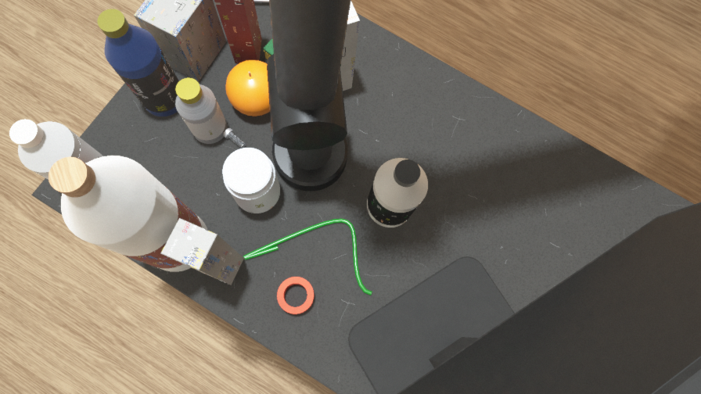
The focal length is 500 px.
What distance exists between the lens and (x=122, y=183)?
444 millimetres

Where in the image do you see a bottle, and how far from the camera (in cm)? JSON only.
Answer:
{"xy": [200, 111], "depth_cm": 64.7}

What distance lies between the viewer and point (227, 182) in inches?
24.28

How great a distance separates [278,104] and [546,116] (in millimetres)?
738

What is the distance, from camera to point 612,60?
32.75 inches

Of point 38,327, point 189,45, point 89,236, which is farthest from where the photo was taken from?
point 38,327

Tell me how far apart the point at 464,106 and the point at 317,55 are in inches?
16.65

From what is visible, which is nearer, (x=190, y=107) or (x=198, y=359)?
(x=190, y=107)

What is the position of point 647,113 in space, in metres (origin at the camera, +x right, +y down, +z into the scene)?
(0.535, -0.150, 0.892)

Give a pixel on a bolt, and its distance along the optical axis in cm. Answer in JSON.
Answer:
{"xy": [233, 137], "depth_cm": 72.9}

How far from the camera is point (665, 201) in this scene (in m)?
0.754

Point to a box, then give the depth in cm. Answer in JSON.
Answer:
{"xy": [203, 251], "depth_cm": 51.4}

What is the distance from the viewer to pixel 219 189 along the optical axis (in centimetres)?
72.1

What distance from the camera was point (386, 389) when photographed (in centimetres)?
65.3

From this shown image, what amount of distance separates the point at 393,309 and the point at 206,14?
0.484m

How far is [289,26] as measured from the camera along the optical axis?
14.76 inches

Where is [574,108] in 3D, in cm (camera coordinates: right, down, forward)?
(44.7, -17.7, 98.8)

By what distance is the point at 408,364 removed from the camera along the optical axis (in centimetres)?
66.3

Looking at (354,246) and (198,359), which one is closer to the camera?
(354,246)

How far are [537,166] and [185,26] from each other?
0.544 metres
